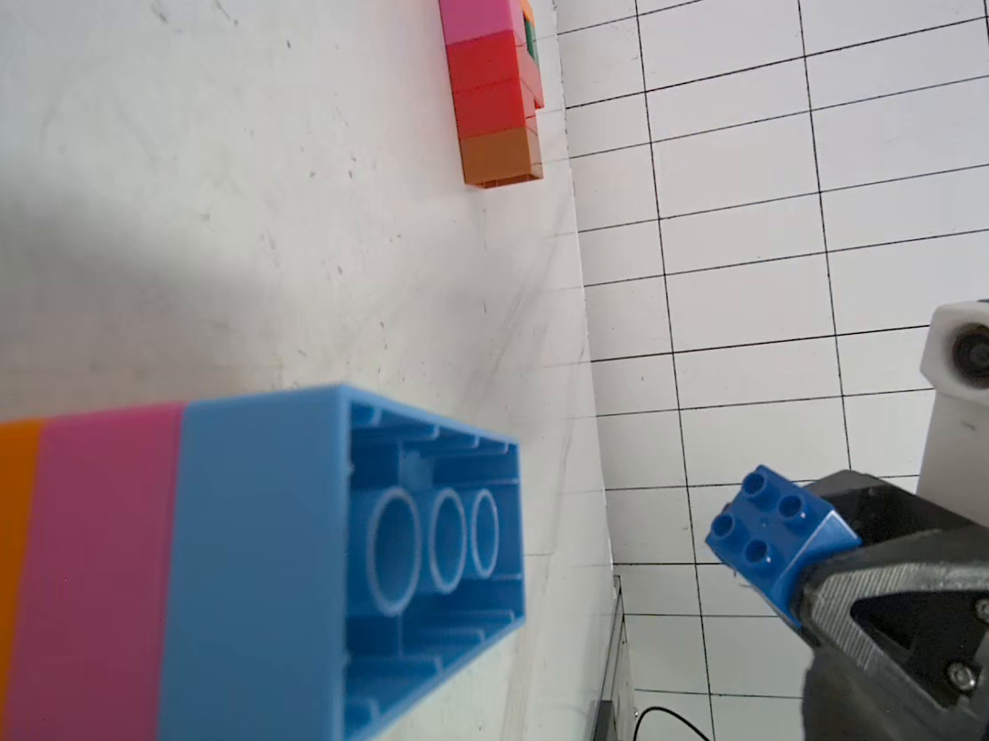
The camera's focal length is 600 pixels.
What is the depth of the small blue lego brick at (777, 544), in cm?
18.2
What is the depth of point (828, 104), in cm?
63.3
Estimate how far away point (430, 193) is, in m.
0.20
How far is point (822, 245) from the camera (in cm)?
63.8
